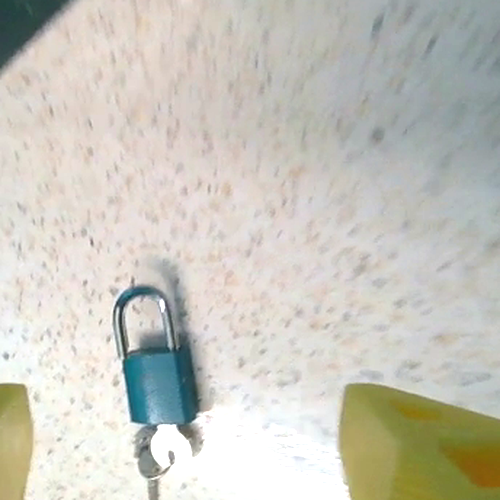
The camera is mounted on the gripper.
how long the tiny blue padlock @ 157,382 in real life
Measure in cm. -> 4.7
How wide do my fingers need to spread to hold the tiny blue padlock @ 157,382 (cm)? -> 2.4
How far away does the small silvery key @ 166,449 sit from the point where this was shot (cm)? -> 20.1
